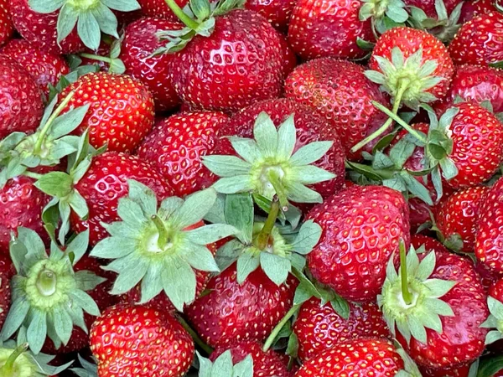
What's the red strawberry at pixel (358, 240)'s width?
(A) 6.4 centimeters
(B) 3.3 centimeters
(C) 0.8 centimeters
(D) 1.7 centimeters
(B)
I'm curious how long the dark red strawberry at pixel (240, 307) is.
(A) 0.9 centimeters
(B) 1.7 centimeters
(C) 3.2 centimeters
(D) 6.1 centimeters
(C)
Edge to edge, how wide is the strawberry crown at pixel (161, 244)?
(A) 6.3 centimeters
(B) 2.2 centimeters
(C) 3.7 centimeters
(C)
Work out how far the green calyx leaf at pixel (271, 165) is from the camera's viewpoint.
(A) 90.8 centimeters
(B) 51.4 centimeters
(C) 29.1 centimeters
(C)
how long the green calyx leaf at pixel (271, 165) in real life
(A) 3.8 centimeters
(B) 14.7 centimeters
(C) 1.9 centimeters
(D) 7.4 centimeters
(A)
